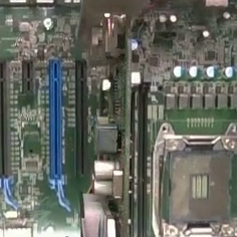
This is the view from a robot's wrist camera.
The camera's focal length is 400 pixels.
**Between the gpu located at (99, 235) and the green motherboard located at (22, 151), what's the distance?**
0.190 meters.

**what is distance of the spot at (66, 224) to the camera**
0.313 meters.

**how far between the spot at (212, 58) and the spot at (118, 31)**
0.199 meters.

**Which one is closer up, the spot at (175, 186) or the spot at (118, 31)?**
The spot at (118, 31).

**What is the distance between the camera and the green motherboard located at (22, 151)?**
0.307 meters.

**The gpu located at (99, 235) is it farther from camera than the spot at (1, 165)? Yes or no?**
No.

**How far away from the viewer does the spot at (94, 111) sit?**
0.312 meters.

